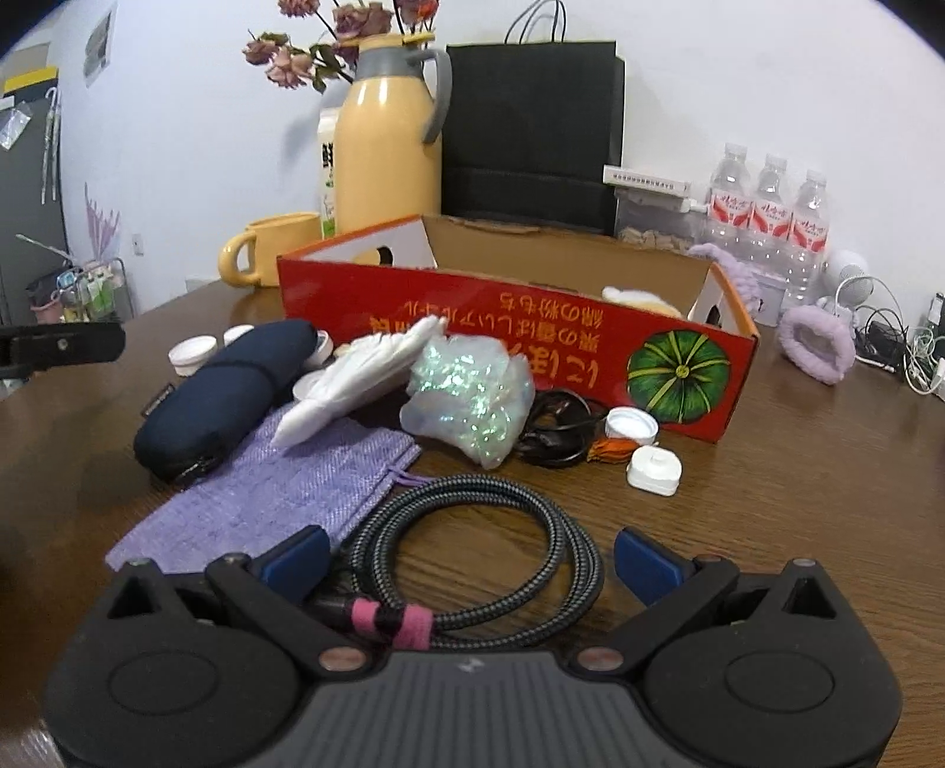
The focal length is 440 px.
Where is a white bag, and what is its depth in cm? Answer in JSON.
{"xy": [361, 373], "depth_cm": 18.1}
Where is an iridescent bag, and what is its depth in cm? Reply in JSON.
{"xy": [473, 396], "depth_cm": 19.3}
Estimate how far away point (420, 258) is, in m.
0.457
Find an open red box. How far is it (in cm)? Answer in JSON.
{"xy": [514, 319], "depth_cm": 24.2}
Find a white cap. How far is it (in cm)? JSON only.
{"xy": [631, 426], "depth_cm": 22.6}
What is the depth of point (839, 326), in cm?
30.0
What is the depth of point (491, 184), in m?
0.536
